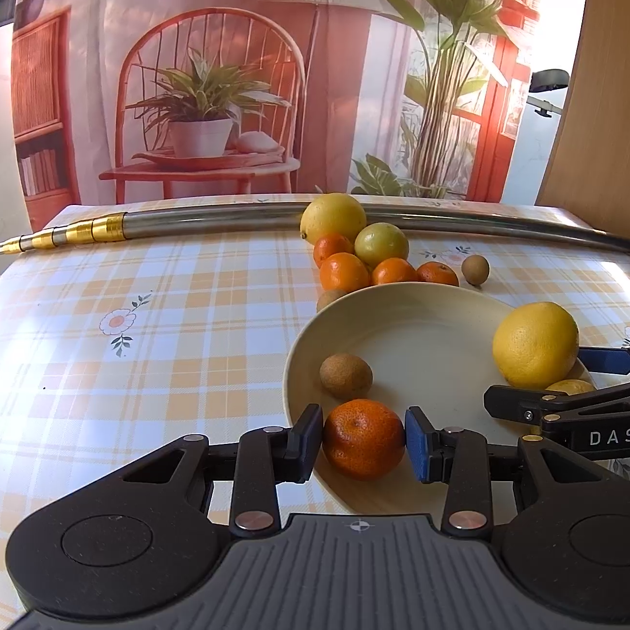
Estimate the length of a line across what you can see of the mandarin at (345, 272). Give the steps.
Actual span ≈ 3.7 cm
Edges: (319, 272), (368, 272)
Span in pixels = 368 − 319 = 49 px
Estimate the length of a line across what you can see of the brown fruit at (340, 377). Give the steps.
Actual span ≈ 2.9 cm
Edges: (320, 377), (372, 377)
Span in pixels = 372 − 320 = 52 px
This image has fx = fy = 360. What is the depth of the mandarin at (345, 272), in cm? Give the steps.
Depth = focal length × actual span ÷ span in pixels = 360 × 3.7 ÷ 49 = 27.2 cm
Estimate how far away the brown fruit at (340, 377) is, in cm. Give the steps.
Depth = focal length × actual span ÷ span in pixels = 360 × 2.9 ÷ 52 = 20.1 cm
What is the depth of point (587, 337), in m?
0.289
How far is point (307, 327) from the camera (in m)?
0.209
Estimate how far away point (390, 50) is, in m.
0.572
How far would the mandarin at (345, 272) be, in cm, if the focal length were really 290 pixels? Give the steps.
Depth = focal length × actual span ÷ span in pixels = 290 × 3.7 ÷ 49 = 21.9 cm
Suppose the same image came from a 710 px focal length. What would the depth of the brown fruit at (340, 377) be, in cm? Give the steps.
Depth = focal length × actual span ÷ span in pixels = 710 × 2.9 ÷ 52 = 39.6 cm
